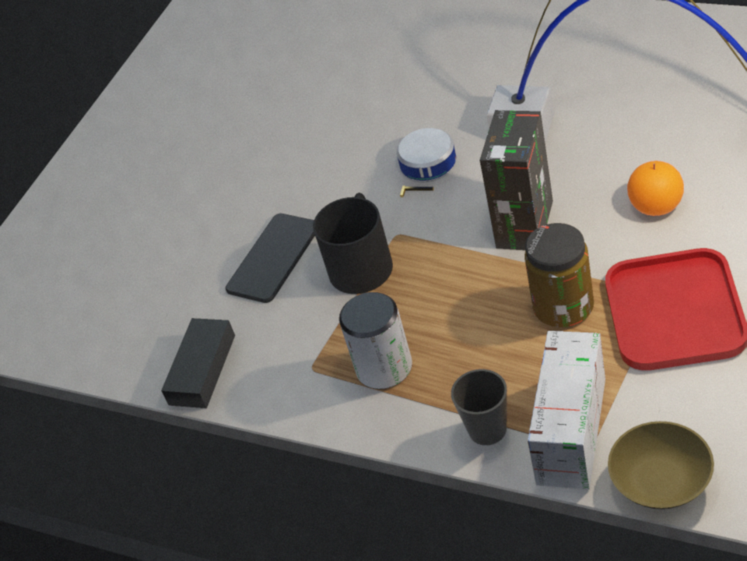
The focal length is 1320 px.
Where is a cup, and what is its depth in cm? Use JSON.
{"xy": [479, 398], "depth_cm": 160.5}
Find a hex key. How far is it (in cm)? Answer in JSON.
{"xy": [415, 188], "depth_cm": 192.3}
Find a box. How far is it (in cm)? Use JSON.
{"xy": [567, 410], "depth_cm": 149.7}
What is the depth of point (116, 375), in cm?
179.6
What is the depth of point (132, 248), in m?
1.963
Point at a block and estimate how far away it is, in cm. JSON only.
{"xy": [198, 363], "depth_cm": 173.7}
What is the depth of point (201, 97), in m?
2.181
